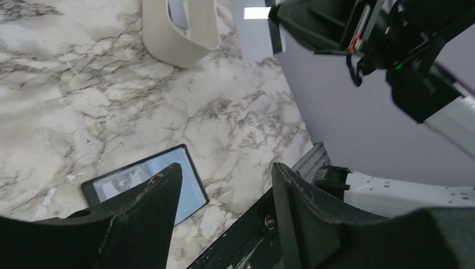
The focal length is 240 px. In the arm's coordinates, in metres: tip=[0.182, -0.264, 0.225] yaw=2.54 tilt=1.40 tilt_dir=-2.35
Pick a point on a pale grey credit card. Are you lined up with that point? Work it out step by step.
Pale grey credit card: at (259, 33)
Going straight down, the gripper lands at: (100, 209)
Offset right in the image ≈ 0.033 m
Offset up in the image ≈ 0.141 m
Image right, in the arm's axes = (cos(yaw), sin(yaw)) = (cos(2.54), sin(2.54)) = (-0.824, 0.566)
Image up, in the arm's axes = (-sin(yaw), cos(yaw)) = (-0.566, -0.824)
Move = offset right × image right + offset up × image up = 0.033 × (-0.824, 0.566) + 0.141 × (-0.566, -0.824) = (-0.107, -0.098) m
New position = tip + move = (0.182, -0.264) + (-0.107, -0.098) = (0.075, -0.362) m
Length of the move = √((-0.107)² + (-0.098)²) = 0.145 m
Lined up (within 0.02 m)? 0.145 ≥ 0.02, so no
